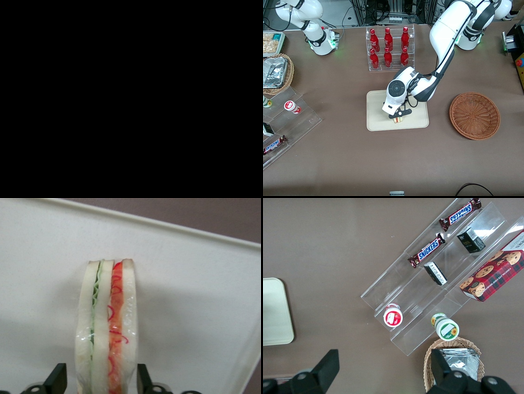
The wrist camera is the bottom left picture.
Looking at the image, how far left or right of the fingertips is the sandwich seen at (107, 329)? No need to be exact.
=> I'd say 6 mm right.
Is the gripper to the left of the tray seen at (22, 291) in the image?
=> no
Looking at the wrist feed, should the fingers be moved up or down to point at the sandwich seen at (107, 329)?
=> It has to go up to point at the sandwich seen at (107, 329).
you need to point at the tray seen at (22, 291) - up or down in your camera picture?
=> The gripper should go up.
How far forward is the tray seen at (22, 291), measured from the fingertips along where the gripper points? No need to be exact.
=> 47 mm along the approach axis.
